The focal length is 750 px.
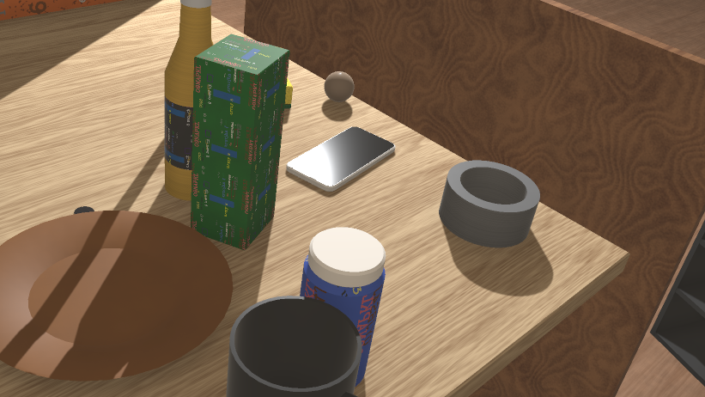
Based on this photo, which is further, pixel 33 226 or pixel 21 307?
pixel 33 226

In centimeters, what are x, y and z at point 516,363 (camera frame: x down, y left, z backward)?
(28.2, -28.2, -128.7)

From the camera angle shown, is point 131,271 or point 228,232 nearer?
point 131,271

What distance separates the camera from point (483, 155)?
119.3cm

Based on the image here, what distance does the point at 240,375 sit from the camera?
0.489m

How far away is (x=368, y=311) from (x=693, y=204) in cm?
59.5

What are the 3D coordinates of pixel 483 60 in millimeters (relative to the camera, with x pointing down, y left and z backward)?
(-209, -200, -1134)

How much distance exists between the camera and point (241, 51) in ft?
2.249

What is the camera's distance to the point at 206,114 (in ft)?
2.264

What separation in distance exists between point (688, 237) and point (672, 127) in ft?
0.494

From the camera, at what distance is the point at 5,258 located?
2.237ft

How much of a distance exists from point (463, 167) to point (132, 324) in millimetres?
409

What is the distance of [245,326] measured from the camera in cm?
53.3

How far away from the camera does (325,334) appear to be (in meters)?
0.559

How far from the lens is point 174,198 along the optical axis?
0.816 metres

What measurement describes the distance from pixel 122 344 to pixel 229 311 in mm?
101

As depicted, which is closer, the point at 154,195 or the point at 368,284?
the point at 368,284
